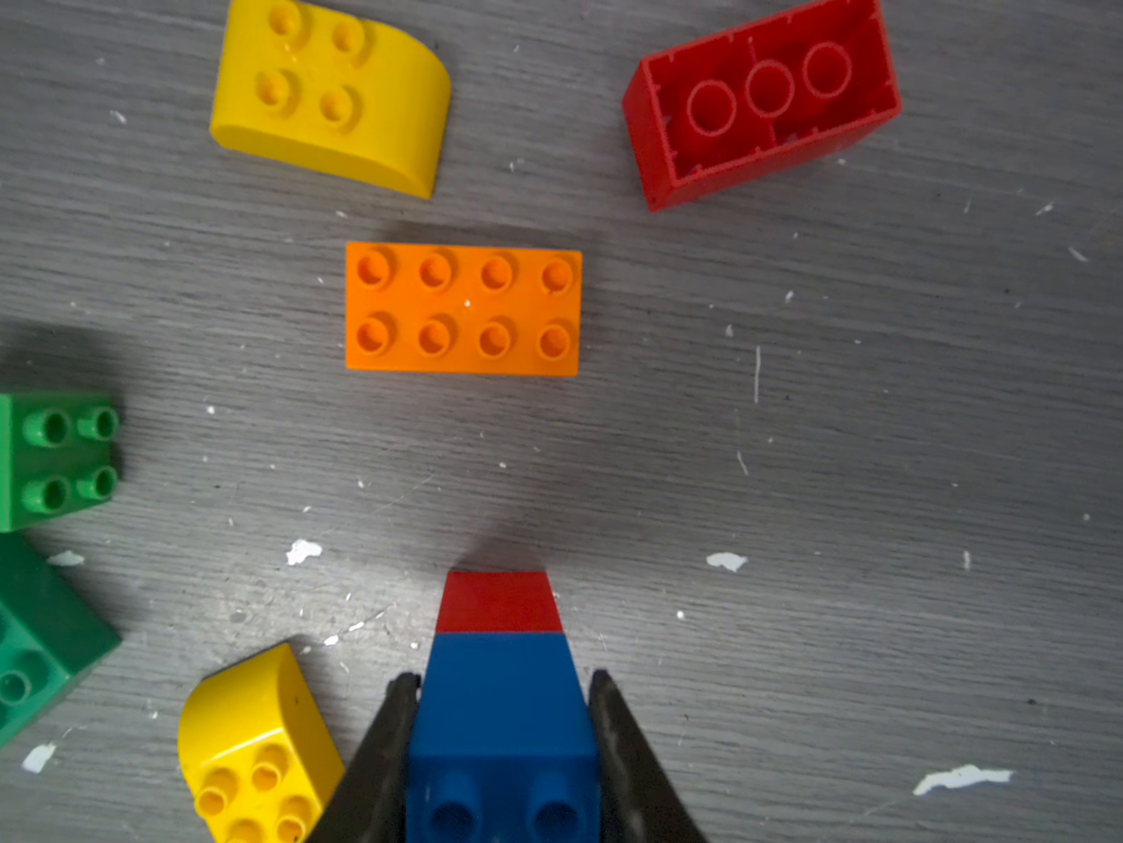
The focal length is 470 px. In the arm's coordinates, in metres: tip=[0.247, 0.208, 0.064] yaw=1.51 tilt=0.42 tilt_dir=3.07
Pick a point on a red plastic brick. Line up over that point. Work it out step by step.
Red plastic brick: pixel (498, 602)
Where the gripper would land: (510, 695)
Error right in the image ≈ -0.002 m
Error up in the image ≈ 0.007 m
Image right, in the arm's axes = (cos(yaw), sin(yaw)) = (cos(1.51), sin(1.51)) = (0.061, 0.998)
Image up, in the arm's axes = (-sin(yaw), cos(yaw)) = (-0.998, 0.061)
Move = error right × image right + error up × image up = -0.002 × (0.061, 0.998) + 0.007 × (-0.998, 0.061) = (-0.007, -0.002) m
Target = tip + move = (0.247, 0.208) + (-0.007, -0.002) = (0.240, 0.206) m
Distance to move = √((-0.007)² + (-0.002)²) = 0.007 m
Lined up before moving (within 0.02 m)? 0.007 < 0.02, so yes
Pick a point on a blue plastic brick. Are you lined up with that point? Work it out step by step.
Blue plastic brick: pixel (505, 700)
Where the gripper would land: (510, 695)
Error right in the image ≈ 0.000 m
Error up in the image ≈ 0.005 m
Image right, in the arm's axes = (cos(yaw), sin(yaw)) = (cos(1.51), sin(1.51)) = (0.061, 0.998)
Image up, in the arm's axes = (-sin(yaw), cos(yaw)) = (-0.998, 0.061)
Move = error right × image right + error up × image up = 0.000 × (0.061, 0.998) + 0.005 × (-0.998, 0.061) = (-0.005, 0.000) m
Target = tip + move = (0.247, 0.208) + (-0.005, 0.000) = (0.242, 0.208) m
Distance to move = √((-0.005)² + 0.000²) = 0.005 m
Lined up (within 0.02 m)? 0.005 < 0.02, so yes
